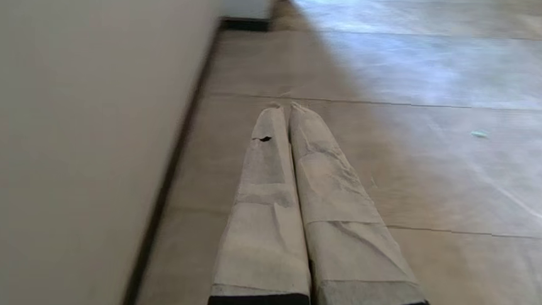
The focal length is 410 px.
| distance camera to pixel (383, 100) | 118.7 cm |
| pixel (56, 4) depth estimate | 48.3 cm |
| distance from camera to pixel (119, 253) | 72.7 cm |
| pixel (471, 145) distance from lens | 106.5 cm |
